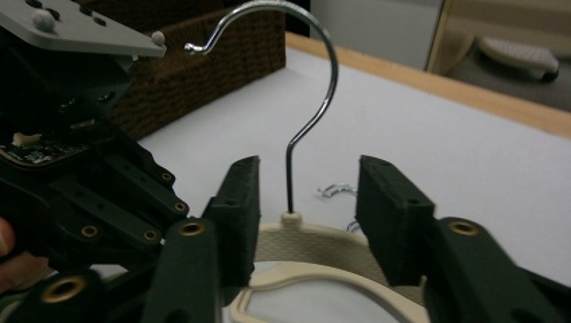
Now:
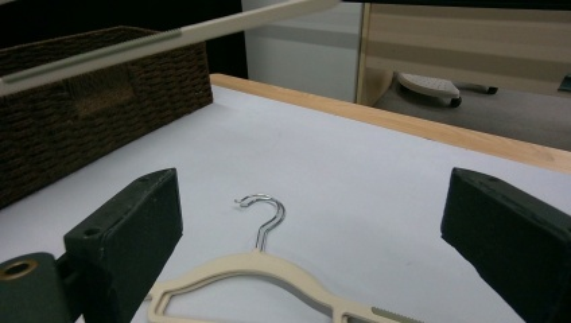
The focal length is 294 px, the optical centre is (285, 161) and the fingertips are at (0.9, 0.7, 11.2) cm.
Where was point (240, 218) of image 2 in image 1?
[323, 209]
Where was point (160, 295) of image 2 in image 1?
[244, 290]
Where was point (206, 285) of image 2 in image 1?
[288, 286]
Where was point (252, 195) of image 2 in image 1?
[337, 185]
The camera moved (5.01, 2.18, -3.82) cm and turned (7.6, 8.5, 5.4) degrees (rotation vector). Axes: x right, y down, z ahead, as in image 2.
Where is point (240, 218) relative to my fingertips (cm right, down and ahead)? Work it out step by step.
In image 1: (323, 209)
Lens distortion: small
Corrected for the turn = (323, 209) rotated by (-7.6, -8.5, -5.4) degrees = (286, 248)
Parallax in x = 286 - 240 = 46 px
Pixels from centre = 286 - 285 = 1 px
Depth = (focal length × move right - pixels from centre × move ahead) / parallax = (294 × 5.01 - 1 × (-3.82)) / 46 = (1472.94 - (-3.82)) / 46 = 1476.76 / 46 = 32.1 cm
Right of the camera = (x - centre x) × depth / focal length = (240 - 285) × 32.1 / 294 = -4.9 cm
Down from the camera = (y - centre y) × depth / focal length = (218 - 161) × 32.1 / 294 = 6.2 cm
From the fingertips = (right, down, depth) - fingertips = (-4.9, 6.2, 32.1) - (0.9, 0.7, 11.2) = (-5.8, 5.5, 20.9) cm
Would closing now pinch that exact spot? no
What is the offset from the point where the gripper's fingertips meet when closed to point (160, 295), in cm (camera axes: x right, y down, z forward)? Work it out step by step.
In image 1: (244, 290)
Lens distortion: small
Corrected for the turn = (244, 290) rotated by (-7.6, -8.5, -5.4) degrees = (209, 351)
Parallax in y = 351 - 295 = 56 px
Pixels from centre = 351 - 161 = 190 px
Depth = (focal length × move down - pixels from centre × move ahead) / parallax = (294 × 2.18 - 190 × (-3.82)) / 56 = (640.92 - (-725.8)) / 56 = 1366.72 / 56 = 24.4 cm
Right of the camera = (x - centre x) × depth / focal length = (160 - 285) × 24.4 / 294 = -10.4 cm
Down from the camera = (y - centre y) × depth / focal length = (295 - 161) × 24.4 / 294 = 11.1 cm
From the fingertips = (right, down, depth) - fingertips = (-10.4, 11.1, 24.4) - (0.9, 0.7, 11.2) = (-11.3, 10.4, 13.2) cm
Would closing now pinch that exact spot? no
